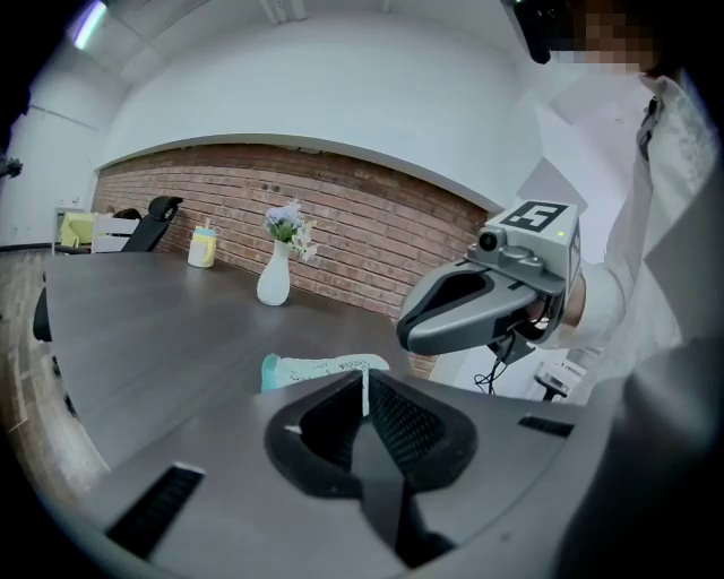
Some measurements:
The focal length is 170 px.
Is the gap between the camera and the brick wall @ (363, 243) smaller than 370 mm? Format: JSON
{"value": false}
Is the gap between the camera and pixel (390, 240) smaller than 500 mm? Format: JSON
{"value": false}
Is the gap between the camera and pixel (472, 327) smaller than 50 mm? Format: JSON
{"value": false}
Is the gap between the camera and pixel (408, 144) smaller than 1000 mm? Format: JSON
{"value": true}
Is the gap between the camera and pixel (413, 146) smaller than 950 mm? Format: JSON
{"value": true}
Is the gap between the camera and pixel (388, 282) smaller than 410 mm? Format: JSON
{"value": false}
